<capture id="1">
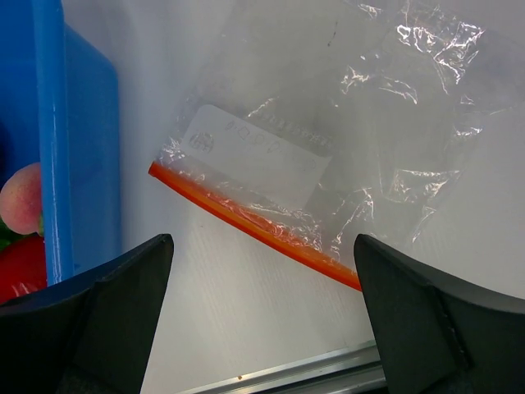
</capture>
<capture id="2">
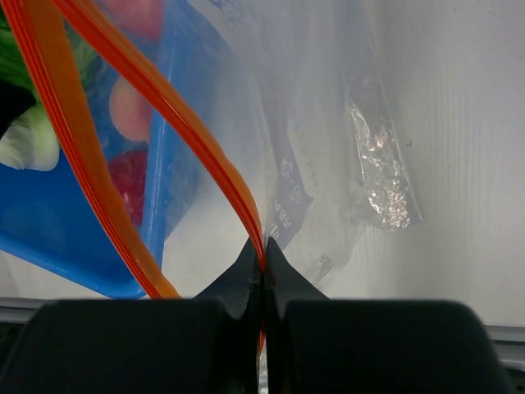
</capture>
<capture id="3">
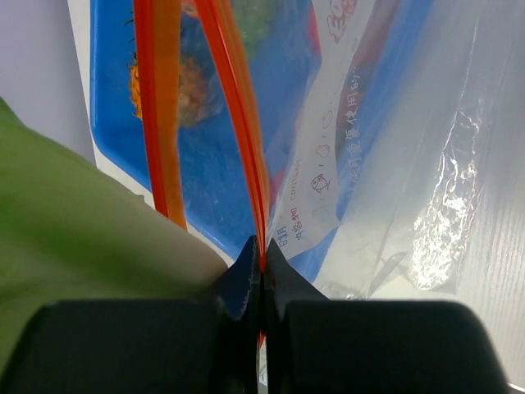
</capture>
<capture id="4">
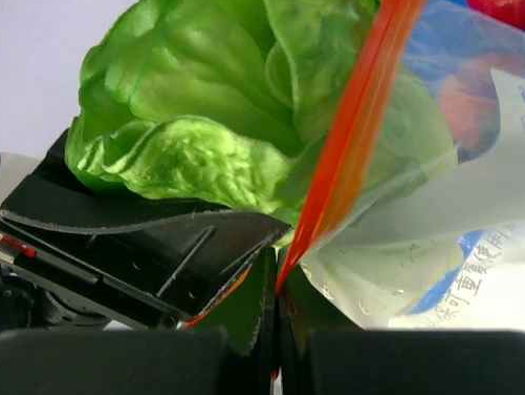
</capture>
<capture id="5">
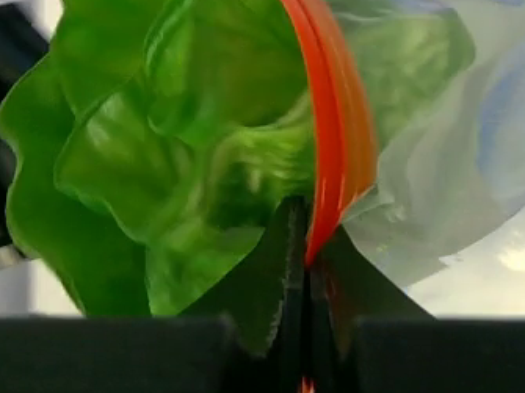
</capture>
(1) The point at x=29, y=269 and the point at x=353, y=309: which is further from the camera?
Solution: The point at x=29, y=269.
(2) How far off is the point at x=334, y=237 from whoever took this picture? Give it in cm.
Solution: 11.6 cm.
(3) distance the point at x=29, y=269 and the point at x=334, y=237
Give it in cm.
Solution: 88.4 cm.
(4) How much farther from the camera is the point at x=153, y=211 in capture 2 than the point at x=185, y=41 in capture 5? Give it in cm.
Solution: 8.0 cm.
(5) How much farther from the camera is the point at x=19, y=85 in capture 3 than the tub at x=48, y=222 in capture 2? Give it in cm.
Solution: 35.7 cm.
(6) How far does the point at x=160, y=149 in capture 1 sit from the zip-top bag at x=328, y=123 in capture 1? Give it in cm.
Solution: 17.0 cm.
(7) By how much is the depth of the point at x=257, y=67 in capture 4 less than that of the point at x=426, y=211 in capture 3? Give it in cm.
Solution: 20.4 cm.
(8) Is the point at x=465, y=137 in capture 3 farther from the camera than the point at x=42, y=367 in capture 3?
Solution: Yes.
